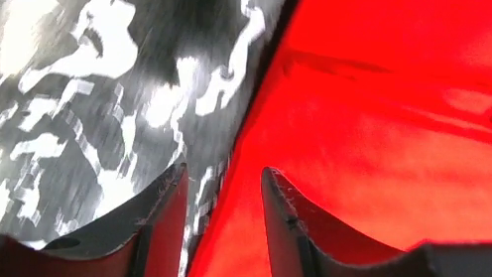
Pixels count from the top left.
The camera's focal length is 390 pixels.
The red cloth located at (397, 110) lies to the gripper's right.
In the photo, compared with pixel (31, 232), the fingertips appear higher.
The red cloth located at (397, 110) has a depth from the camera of 0.178 meters.
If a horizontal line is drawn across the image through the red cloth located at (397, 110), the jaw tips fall below it.
